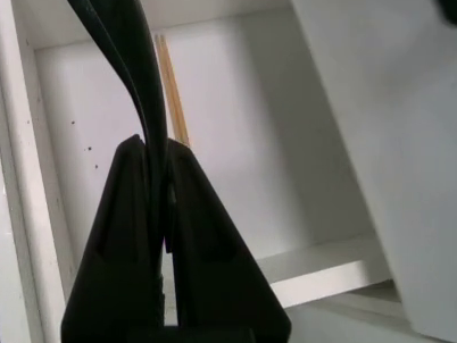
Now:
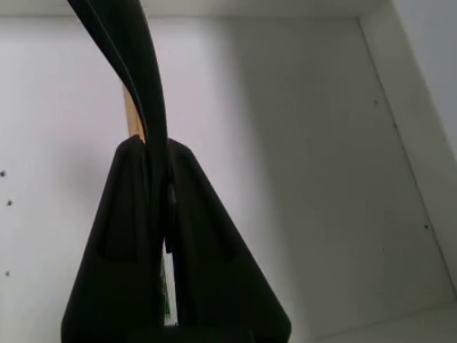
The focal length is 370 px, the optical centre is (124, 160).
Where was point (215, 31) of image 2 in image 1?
[229, 29]
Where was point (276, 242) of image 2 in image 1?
[284, 180]
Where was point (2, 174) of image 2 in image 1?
[90, 149]
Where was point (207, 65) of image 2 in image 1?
[224, 56]
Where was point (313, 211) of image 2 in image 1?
[313, 156]
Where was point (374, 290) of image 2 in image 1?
[364, 210]
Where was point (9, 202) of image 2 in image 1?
[97, 167]
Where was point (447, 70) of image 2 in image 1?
[326, 68]
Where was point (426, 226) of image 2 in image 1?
hidden
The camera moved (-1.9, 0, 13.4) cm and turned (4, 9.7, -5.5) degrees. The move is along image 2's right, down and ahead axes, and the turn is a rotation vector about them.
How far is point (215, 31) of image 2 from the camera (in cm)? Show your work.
Match in image 1: (229, 29)
Lens distortion: small
With the camera's turn undone = (229, 29) rotated by (-4, -9.7, 5.5) degrees = (173, 68)
Shift in x = 173 - 215 = -42 px
Pixels from centre = 173 - 124 = 49 px
Depth = (focal length * move right - pixels from centre * move ahead) / shift = (370 * (-1.9) - 49 * 13.4) / (-42) = (-703 - 656.6) / (-42) = -1359.6 / (-42) = 32.4 cm
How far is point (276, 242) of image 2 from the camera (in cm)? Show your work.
Match in image 1: (284, 180)
Lens distortion: small
With the camera's turn undone = (284, 180) rotated by (-4, -9.7, 5.5) degrees = (211, 216)
Shift in x = 211 - 276 = -65 px
Pixels from centre = 211 - 124 = 87 px
Depth = (focal length * move right - pixels from centre * move ahead) / shift = (370 * (-1.9) - 87 * 13.4) / (-65) = (-703 - 1165.8) / (-65) = -1868.8 / (-65) = 28.8 cm
